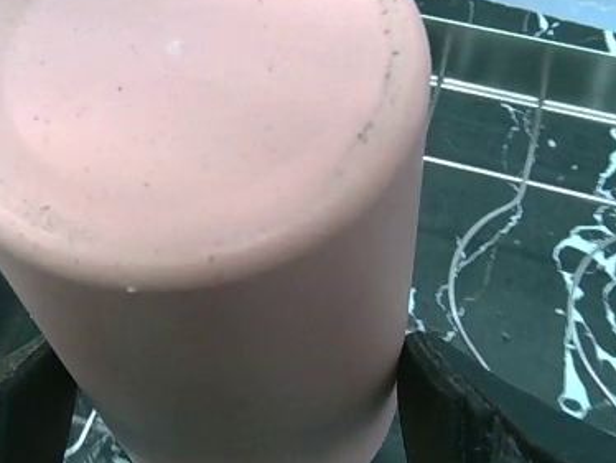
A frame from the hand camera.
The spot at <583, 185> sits 291 millimeters from the camera.
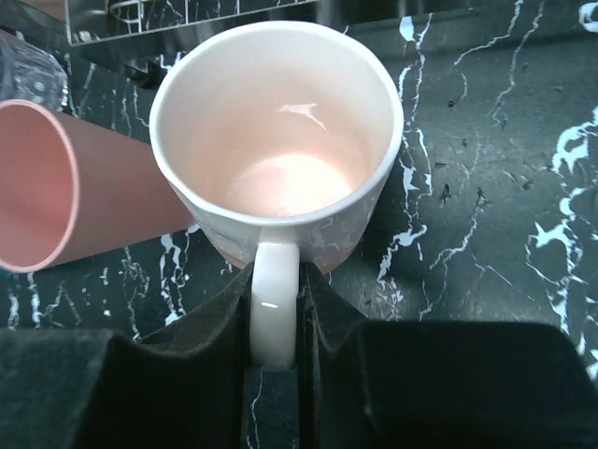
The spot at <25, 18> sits 211 millimeters from the camera.
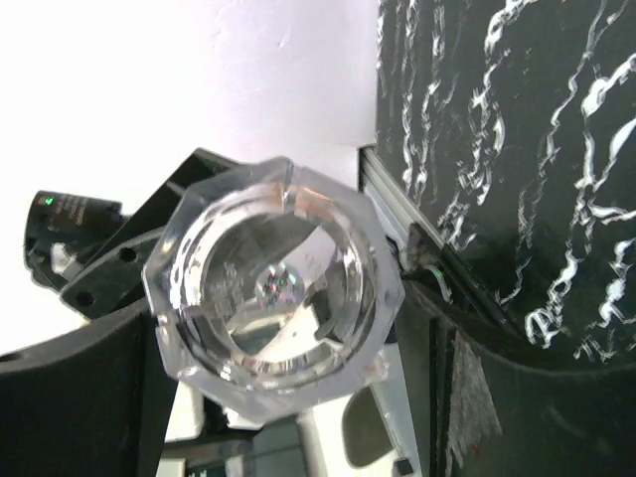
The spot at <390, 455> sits 1228 millimeters from the camera.
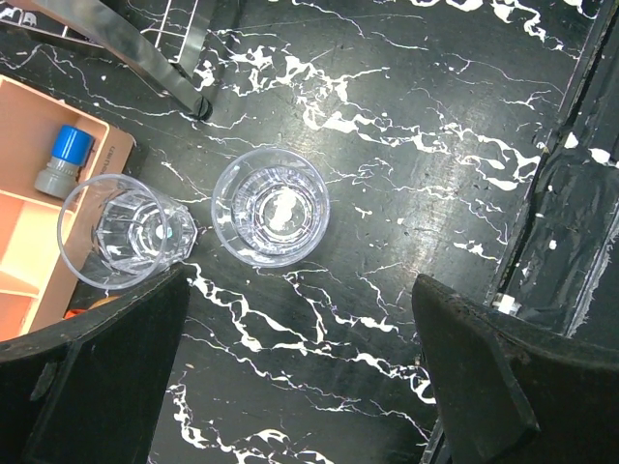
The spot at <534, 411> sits 69 millimeters from the camera.
